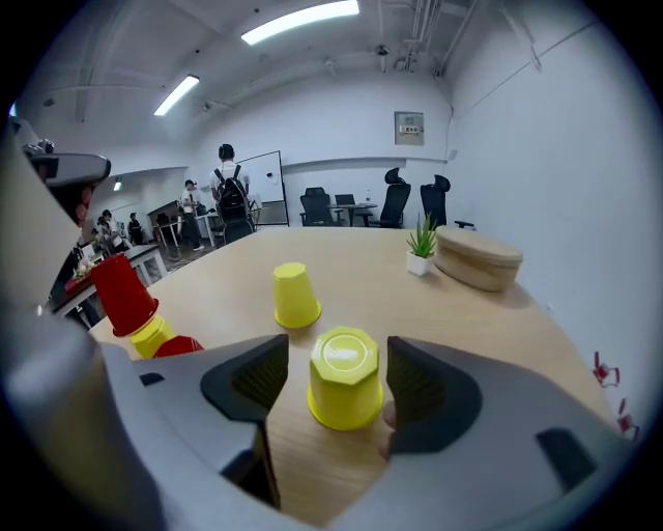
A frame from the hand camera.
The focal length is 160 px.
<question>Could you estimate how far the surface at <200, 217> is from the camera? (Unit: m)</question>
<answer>About 2.78 meters.</answer>
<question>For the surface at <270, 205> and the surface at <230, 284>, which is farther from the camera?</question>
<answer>The surface at <270, 205>.</answer>
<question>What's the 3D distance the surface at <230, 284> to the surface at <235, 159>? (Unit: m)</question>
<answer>About 3.74 meters.</answer>
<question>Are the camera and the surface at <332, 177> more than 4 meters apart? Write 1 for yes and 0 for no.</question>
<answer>0</answer>
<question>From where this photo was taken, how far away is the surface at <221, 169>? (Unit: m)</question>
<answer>About 1.32 meters.</answer>
